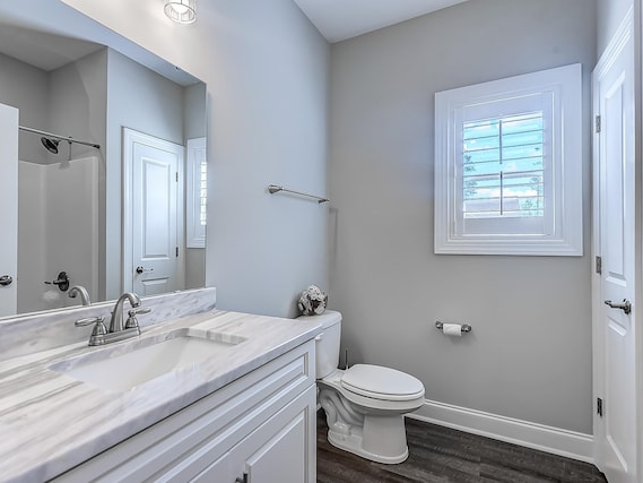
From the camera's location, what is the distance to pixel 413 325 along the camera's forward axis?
2.37 m

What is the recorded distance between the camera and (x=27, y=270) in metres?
0.96

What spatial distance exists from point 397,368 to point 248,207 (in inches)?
59.5

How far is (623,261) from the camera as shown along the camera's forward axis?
4.87ft

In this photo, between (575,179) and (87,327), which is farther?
(575,179)

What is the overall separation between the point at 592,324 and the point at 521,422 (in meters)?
0.69

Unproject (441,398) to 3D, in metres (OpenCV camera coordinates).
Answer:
(0.77, 1.02, 2.29)

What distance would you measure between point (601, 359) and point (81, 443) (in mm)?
2238

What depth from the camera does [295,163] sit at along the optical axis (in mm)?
2225

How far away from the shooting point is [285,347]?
1.09 meters

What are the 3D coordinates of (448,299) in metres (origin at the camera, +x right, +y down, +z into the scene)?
(0.81, 0.37, 2.27)

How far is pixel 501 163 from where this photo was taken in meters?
2.11

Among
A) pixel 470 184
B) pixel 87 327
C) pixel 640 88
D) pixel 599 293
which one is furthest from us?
pixel 470 184

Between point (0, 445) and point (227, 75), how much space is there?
1.62 m

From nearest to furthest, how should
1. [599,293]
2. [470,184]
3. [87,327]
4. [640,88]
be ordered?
[87,327], [640,88], [599,293], [470,184]

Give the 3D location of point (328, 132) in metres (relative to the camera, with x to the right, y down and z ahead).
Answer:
(0.05, -0.82, 2.63)

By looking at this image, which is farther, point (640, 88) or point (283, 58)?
point (283, 58)

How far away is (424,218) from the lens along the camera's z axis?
92.0 inches

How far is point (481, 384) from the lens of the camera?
2185 mm

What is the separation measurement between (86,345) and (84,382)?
32cm

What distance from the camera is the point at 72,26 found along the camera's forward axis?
3.52ft

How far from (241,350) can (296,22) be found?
211 centimetres
